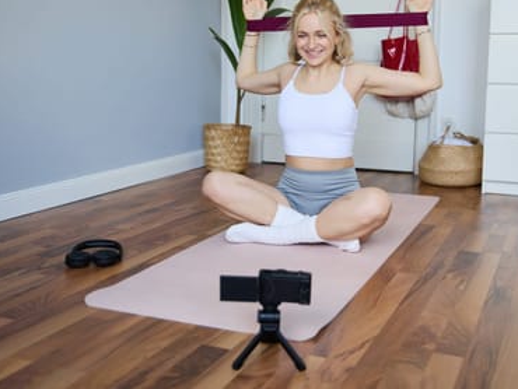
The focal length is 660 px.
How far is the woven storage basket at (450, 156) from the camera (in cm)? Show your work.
Edge pixels: (418, 162), (482, 162)
Physical size ~ 33.0 cm
Apparent size = 482 - 418 = 64 px
Depth = focal length * physical size / apparent size = 660 * 33.0 / 64 = 340.3 cm
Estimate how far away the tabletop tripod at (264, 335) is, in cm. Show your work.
Edge pixels: (231, 366), (306, 366)
Physical size ~ 15.5 cm
Apparent size = 306 - 231 = 75 px
Depth = focal length * physical size / apparent size = 660 * 15.5 / 75 = 136.4 cm
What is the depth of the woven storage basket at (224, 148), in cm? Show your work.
Edge pixels: (227, 123), (227, 171)
Physical size ~ 27.1 cm
Apparent size = 171 - 123 = 48 px
Depth = focal length * physical size / apparent size = 660 * 27.1 / 48 = 372.6 cm
